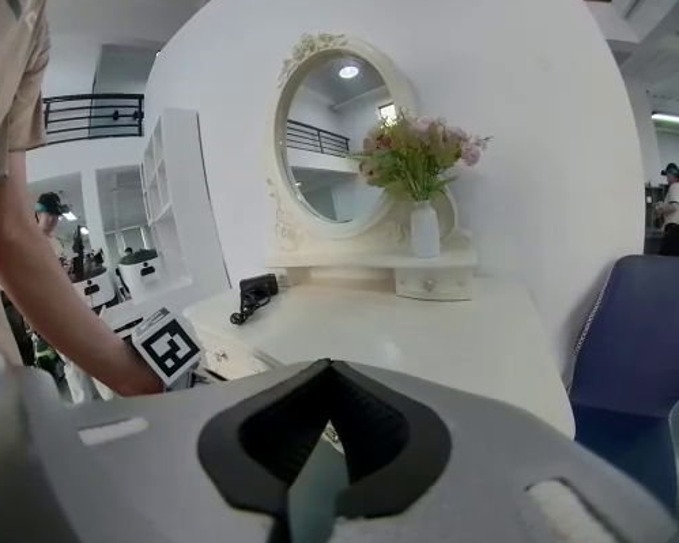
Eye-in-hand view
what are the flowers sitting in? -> The flowers are in a white vase.
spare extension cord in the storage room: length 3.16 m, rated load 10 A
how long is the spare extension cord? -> 3.16 m
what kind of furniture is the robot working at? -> a white vanity table
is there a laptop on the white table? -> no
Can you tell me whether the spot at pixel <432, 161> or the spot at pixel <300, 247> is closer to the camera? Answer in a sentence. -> Between the spot at pixel <432, 161> and the spot at pixel <300, 247>, the one closer to the camera is the spot at pixel <432, 161>.
